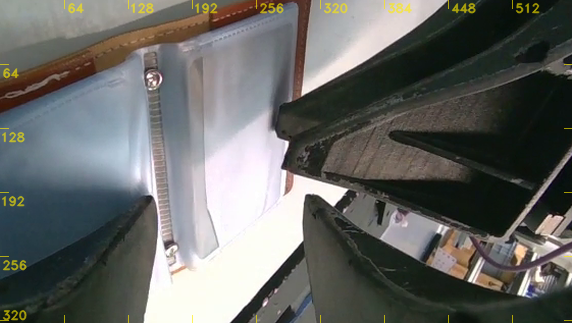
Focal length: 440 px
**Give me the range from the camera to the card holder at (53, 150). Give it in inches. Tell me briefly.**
It's about 4 inches away.

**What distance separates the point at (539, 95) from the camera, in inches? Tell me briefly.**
The depth is 6 inches.

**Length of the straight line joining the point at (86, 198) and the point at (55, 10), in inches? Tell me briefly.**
approx 2 inches

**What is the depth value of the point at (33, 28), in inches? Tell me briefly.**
Roughly 4 inches from the viewpoint.

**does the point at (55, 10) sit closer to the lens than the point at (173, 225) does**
yes

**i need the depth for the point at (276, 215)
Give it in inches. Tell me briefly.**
Estimated at 10 inches.

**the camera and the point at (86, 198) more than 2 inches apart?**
yes

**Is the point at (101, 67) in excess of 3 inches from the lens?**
yes

